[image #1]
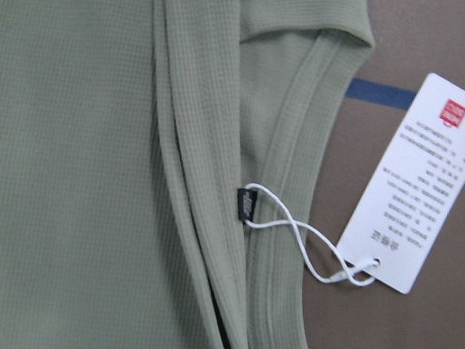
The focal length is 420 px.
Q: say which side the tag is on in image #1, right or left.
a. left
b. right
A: b.
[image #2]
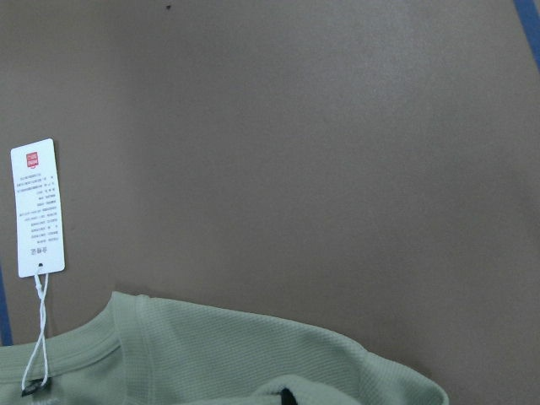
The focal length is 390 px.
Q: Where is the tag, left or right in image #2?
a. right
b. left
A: b.
